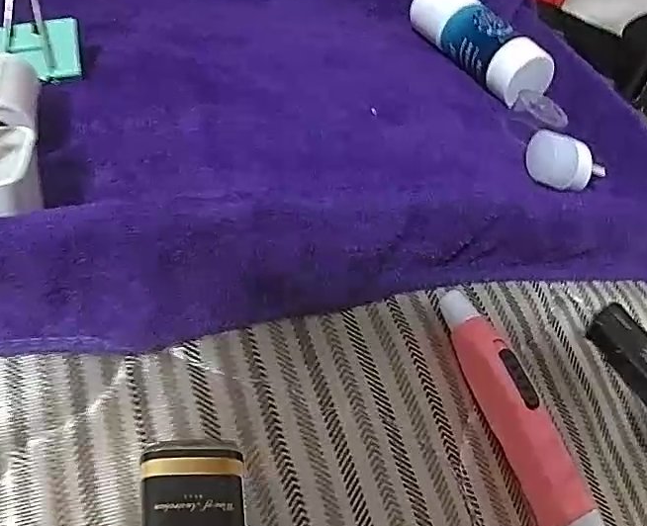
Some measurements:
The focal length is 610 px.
The z-distance from the camera to the pale cap at (554, 160) is 240 millimetres.
Checking the small white bottle at (480, 36) against the mint binder clip at (26, 41), the one with less depth is the mint binder clip.
The camera's distance to the pink wand at (516, 424) comes out to 154 millimetres.
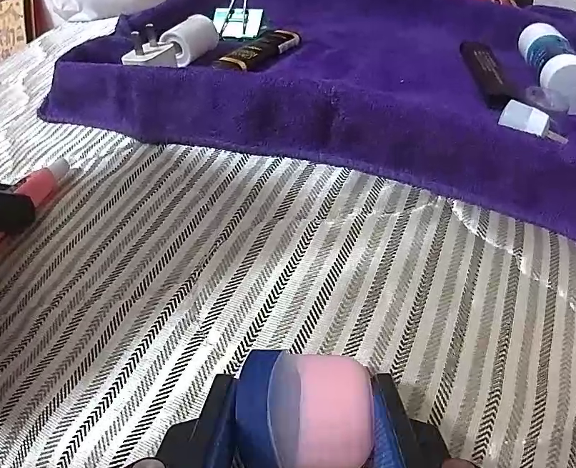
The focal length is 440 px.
The z-distance from the camera to the round pink tub at (331, 419) is 98 millimetres.
The camera's distance to the surface at (141, 369) comes out to 132 millimetres.
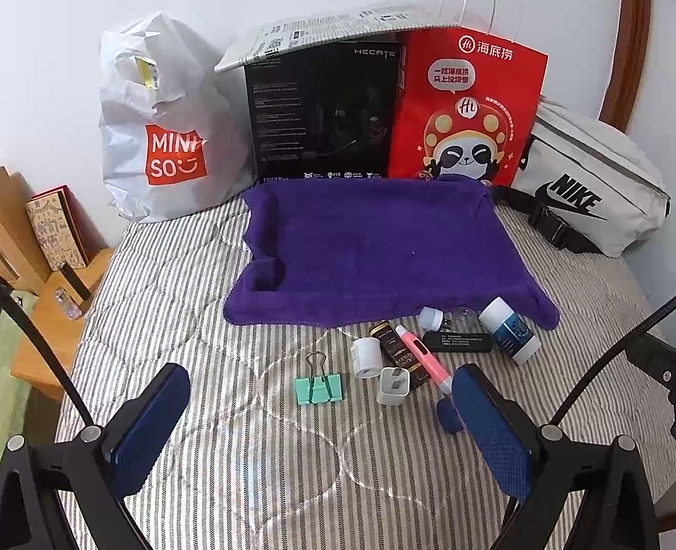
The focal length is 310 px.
The z-distance from the camera to the purple cloth-covered tray at (378, 248) is 397 millimetres.
The camera's distance to the white cylinder at (365, 356) comes out to 280 millimetres.
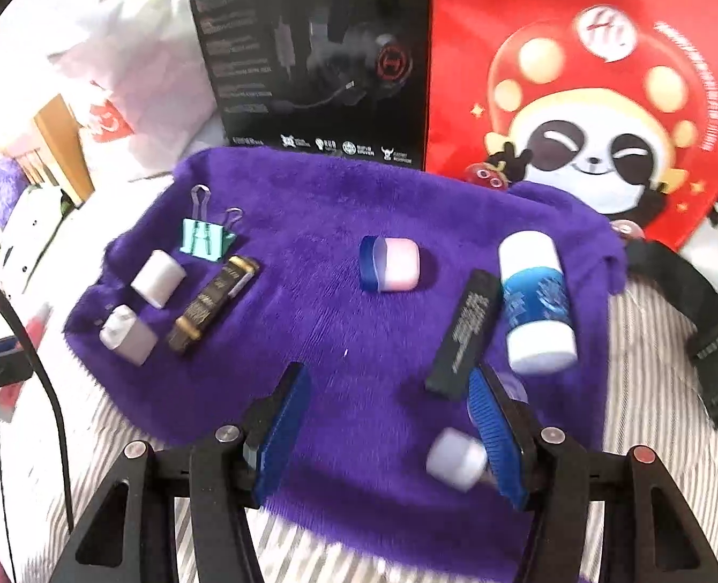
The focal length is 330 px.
The z-distance from the camera to the surface at (622, 360) is 156 millimetres.
The camera's distance to the surface at (298, 169) comes out to 234 millimetres.
